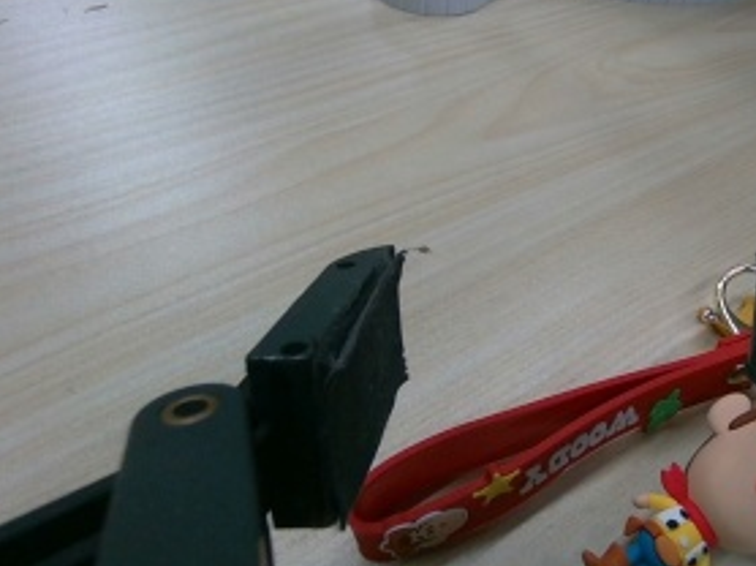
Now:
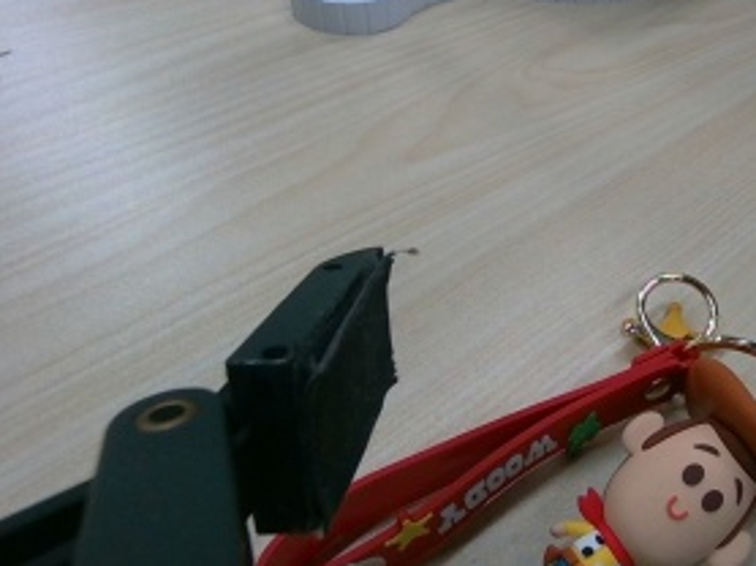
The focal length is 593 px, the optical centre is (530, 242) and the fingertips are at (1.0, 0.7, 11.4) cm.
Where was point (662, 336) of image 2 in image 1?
[740, 324]
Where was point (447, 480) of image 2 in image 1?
[531, 442]
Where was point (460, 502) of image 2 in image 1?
[545, 463]
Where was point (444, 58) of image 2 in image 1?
[520, 45]
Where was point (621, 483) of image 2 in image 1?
[706, 460]
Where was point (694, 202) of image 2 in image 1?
out of view
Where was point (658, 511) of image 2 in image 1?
[747, 489]
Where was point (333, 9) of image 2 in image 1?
out of view
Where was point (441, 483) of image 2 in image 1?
[525, 444]
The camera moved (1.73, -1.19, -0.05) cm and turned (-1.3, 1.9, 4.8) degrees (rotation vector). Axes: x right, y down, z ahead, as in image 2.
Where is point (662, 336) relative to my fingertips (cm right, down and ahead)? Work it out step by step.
Match in image 1: (740, 324)
Lens distortion: small
Without the rotation = (740, 324) rotated by (1.3, -1.9, -4.8) degrees = (723, 293)
Shift in x = 723 − 662 = 61 px
Pixels from centre = 723 − 530 = 193 px
Depth = (focal length × move right − pixels from centre × move ahead) / shift = (593 × 1.73 − 193 × (-0.05)) / 61 = (1025.89 − (-9.65)) / 61 = 1035.54 / 61 = 17.0 cm
Right of the camera = (x − centre x) × depth / focal length = (662 − 530) × 17.0 / 593 = 3.8 cm
Down from the camera = (y − centre y) × depth / focal length = (336 − 242) × 17.0 / 593 = 2.7 cm
From the fingertips = (right, down, depth) − fingertips = (3.8, 2.7, 17.0) − (1.0, 0.7, 11.4) = (2.8, 2.0, 5.6) cm
Between the fingers? no
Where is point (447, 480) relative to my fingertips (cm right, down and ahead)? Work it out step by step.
Match in image 1: (531, 442)
Lens distortion: small
Without the rotation = (531, 442) rotated by (1.3, -1.9, -4.8) degrees = (527, 427)
Shift in x = 527 − 447 = 80 px
Pixels from centre = 527 − 530 = -3 px
Depth = (focal length × move right − pixels from centre × move ahead) / shift = (593 × 1.73 − (-3) × (-0.05)) / 80 = (1025.89 − 0.15) / 80 = 1025.74 / 80 = 12.8 cm
Right of the camera = (x − centre x) × depth / focal length = (447 − 530) × 12.8 / 593 = -1.8 cm
Down from the camera = (y − centre y) × depth / focal length = (480 − 242) × 12.8 / 593 = 5.1 cm
From the fingertips = (right, down, depth) − fingertips = (-1.8, 5.1, 12.8) − (1.0, 0.7, 11.4) = (-2.8, 4.4, 1.4) cm
Between the fingers? no
